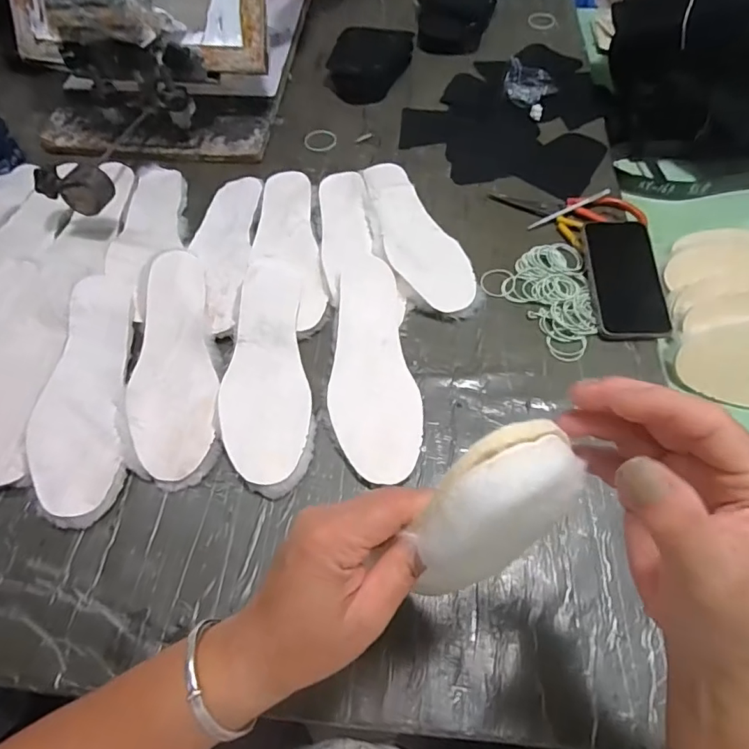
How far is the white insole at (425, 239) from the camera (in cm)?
63.5
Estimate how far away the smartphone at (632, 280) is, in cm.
57.5
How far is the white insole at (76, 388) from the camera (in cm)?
52.1
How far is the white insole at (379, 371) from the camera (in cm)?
53.7
